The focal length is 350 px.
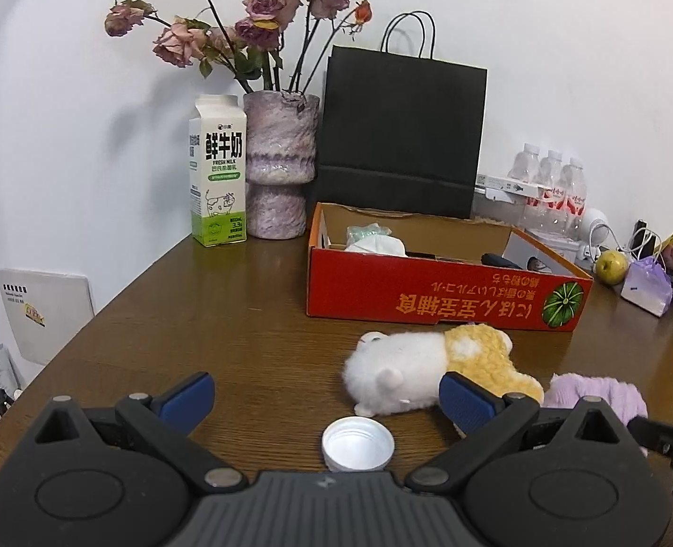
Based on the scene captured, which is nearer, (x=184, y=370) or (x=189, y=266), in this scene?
(x=184, y=370)

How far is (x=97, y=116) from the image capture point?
0.586 m

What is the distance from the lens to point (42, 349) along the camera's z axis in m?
0.800

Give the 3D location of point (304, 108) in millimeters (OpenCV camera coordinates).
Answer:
(-48, -254, 501)

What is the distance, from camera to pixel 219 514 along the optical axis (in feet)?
0.150

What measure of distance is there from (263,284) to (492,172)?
51.2cm

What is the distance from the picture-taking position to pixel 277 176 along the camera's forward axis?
0.523 metres

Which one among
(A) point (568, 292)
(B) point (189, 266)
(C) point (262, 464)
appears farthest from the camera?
(B) point (189, 266)

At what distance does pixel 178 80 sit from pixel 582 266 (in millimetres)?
924

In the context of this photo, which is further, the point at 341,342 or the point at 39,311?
the point at 39,311

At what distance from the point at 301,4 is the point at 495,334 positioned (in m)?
0.467

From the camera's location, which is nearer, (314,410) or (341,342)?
(314,410)

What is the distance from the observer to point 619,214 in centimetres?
66.0

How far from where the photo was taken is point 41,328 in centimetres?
76.9

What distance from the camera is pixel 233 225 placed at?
534 mm

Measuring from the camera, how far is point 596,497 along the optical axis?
41 millimetres

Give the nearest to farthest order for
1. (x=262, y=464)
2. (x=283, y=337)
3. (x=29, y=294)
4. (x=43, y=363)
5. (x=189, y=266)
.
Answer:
(x=262, y=464) → (x=283, y=337) → (x=189, y=266) → (x=29, y=294) → (x=43, y=363)

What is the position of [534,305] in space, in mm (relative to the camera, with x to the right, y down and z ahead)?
(217, 33, 343)

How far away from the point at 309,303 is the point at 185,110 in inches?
20.15

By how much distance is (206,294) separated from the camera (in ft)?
1.235

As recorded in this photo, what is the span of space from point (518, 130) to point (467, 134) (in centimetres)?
20.3

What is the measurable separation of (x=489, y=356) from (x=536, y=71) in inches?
26.26

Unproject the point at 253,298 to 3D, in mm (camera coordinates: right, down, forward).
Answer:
(-90, 27, 377)
